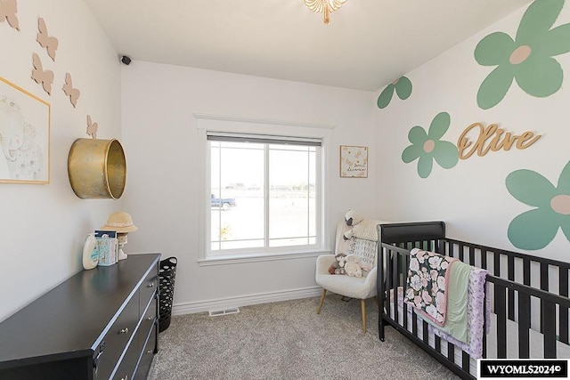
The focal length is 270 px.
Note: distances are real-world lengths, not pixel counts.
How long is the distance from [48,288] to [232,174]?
1834mm

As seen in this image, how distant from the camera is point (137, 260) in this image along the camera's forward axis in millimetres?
1832

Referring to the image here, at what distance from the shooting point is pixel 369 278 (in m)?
2.38

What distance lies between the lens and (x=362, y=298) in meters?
2.35

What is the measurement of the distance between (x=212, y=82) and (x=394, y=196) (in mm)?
2337

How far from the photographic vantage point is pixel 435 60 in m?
2.50

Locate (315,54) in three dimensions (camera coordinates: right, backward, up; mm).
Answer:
(279, -2412, 1227)

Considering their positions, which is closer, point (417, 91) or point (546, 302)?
point (546, 302)

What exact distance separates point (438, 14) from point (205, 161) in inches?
90.3

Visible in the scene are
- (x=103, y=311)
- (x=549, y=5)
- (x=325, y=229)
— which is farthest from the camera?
(x=325, y=229)

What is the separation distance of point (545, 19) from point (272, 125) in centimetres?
222

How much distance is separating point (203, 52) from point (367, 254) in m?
2.50

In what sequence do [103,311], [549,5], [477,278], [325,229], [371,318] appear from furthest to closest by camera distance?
[325,229] → [371,318] → [549,5] → [477,278] → [103,311]

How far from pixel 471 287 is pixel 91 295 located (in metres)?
1.94

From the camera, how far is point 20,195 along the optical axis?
1142mm

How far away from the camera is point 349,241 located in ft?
9.80

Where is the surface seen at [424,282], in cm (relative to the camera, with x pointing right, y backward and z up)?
(90, -173, -60)

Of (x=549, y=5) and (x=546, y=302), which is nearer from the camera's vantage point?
(x=546, y=302)

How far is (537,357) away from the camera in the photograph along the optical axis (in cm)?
146

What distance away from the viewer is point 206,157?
108 inches

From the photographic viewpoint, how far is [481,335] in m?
1.43

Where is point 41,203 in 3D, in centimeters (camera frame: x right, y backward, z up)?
(-117, -128, -6)

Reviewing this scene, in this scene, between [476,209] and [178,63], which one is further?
[178,63]
